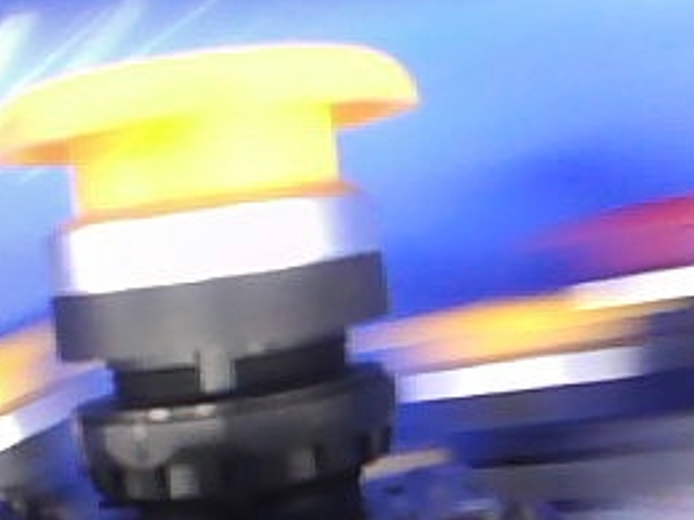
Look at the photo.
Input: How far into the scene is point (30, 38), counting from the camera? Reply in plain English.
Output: The depth of point (30, 38) is 10.9 inches.
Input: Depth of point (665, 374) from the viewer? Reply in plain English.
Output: The camera depth at point (665, 374) is 9.7 inches.
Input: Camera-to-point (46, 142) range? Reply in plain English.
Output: Point (46, 142) lies at roughly 4.3 inches from the camera.
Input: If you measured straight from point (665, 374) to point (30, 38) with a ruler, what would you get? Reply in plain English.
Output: Point (665, 374) and point (30, 38) sit about 5.7 inches from each other.
